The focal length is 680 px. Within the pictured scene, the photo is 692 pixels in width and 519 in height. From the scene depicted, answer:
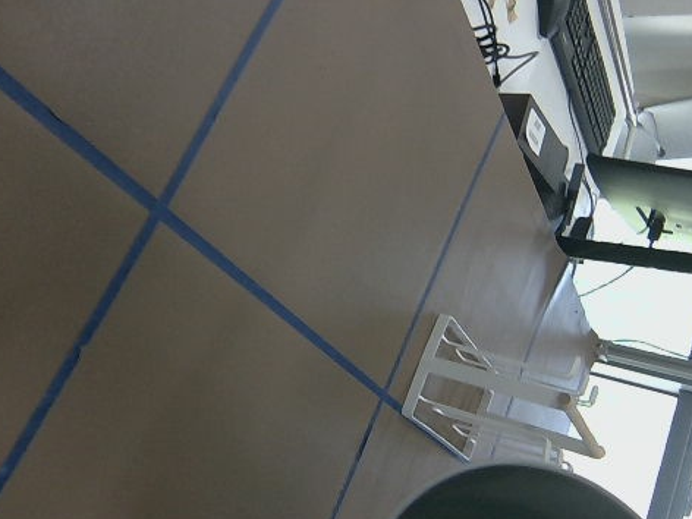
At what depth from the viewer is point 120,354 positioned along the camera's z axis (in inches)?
17.43

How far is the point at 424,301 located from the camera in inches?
31.11

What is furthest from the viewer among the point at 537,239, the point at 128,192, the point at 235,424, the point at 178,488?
the point at 537,239

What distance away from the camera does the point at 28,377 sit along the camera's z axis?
0.39 meters

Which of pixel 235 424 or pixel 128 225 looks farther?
pixel 235 424

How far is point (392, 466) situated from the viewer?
79.8 centimetres

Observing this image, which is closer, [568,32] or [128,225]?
[128,225]

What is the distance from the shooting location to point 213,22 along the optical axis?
45.9cm

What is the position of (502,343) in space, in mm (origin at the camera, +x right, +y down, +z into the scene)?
(230, 125, 1022)

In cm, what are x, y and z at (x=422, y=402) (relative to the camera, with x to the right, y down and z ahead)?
(9.3, 17.3, 83.1)

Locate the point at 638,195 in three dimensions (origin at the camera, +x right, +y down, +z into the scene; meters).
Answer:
(0.487, -0.106, 1.165)

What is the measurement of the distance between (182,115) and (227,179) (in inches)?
2.49

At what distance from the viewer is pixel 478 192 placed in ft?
2.82

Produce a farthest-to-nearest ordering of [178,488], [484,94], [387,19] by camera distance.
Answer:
[484,94]
[387,19]
[178,488]

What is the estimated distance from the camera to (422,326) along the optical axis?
79.8cm

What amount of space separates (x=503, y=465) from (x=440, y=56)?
22.35 inches

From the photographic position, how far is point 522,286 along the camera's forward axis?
1.06 m

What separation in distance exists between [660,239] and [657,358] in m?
0.24

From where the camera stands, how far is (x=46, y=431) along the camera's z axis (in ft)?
1.33

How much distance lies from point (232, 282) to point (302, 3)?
22.4 centimetres

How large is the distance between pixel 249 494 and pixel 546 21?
94.9 centimetres

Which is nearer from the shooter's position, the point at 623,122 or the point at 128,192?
the point at 128,192

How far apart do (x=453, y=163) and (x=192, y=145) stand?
1.315ft
